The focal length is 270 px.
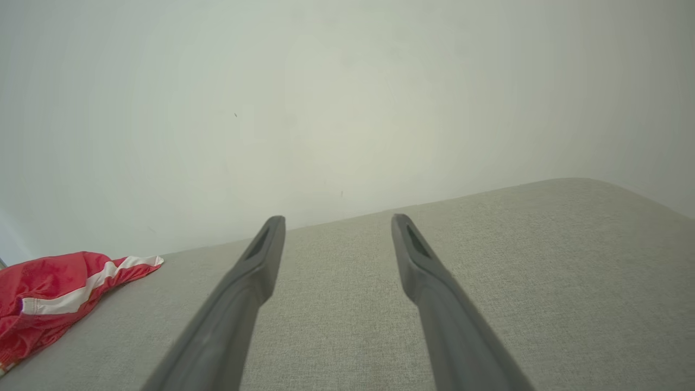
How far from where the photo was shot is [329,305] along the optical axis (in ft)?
1.02

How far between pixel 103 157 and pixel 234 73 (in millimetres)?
476

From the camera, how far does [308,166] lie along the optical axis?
66.2 centimetres

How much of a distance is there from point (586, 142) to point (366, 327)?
0.64 meters

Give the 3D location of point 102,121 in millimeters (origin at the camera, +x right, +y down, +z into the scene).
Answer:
(-649, -250, 683)

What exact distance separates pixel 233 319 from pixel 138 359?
36.5 cm

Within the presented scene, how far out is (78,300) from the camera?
43.0cm

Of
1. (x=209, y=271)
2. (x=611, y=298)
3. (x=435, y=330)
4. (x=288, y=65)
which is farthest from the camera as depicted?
(x=288, y=65)

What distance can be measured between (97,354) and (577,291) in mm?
580

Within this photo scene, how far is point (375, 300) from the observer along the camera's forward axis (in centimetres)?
30.2

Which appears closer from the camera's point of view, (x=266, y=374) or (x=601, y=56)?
(x=266, y=374)

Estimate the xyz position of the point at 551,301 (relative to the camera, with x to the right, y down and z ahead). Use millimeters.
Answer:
(194, 81, 246)

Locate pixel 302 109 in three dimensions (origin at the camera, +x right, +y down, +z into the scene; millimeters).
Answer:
(-103, -244, 609)

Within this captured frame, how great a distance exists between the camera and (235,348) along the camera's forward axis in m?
0.07

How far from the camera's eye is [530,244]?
12.65 inches

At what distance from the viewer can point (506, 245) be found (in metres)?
0.33

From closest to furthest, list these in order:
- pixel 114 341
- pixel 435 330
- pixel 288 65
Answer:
pixel 435 330 < pixel 114 341 < pixel 288 65

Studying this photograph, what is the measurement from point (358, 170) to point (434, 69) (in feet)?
0.87

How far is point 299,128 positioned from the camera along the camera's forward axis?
0.63 meters

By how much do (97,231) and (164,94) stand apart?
547 millimetres

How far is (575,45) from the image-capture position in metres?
0.49

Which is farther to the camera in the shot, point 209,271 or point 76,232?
point 76,232

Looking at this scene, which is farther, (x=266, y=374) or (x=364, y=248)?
(x=364, y=248)
